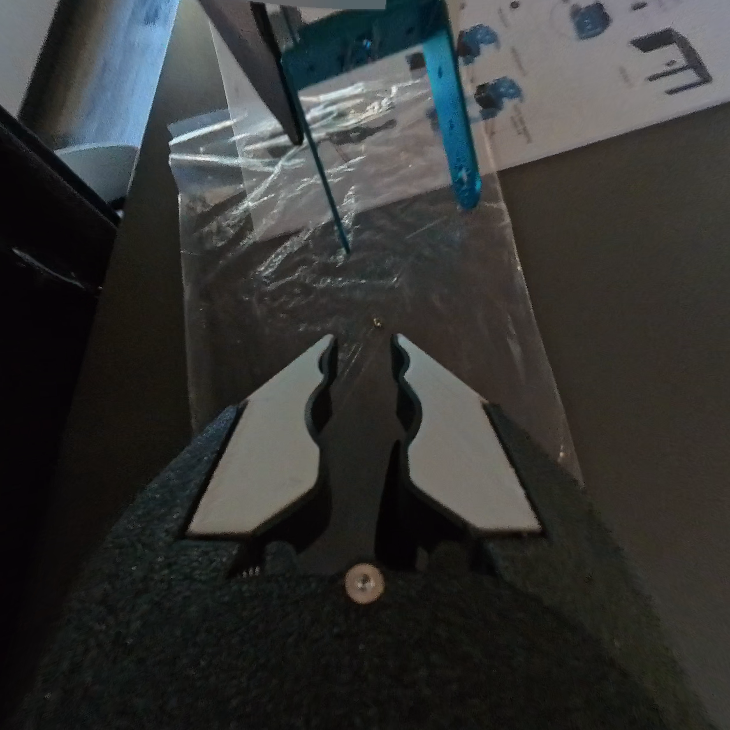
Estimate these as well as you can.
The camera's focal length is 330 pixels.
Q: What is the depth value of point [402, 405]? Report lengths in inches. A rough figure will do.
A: 4in
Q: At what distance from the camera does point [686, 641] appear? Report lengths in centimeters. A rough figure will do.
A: 13cm
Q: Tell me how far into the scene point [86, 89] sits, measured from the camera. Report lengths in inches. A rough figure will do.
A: 50in
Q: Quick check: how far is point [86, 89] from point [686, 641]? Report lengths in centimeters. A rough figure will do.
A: 198cm
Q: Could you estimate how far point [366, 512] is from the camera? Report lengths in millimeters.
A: 150mm
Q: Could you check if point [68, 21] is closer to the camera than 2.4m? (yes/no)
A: Yes
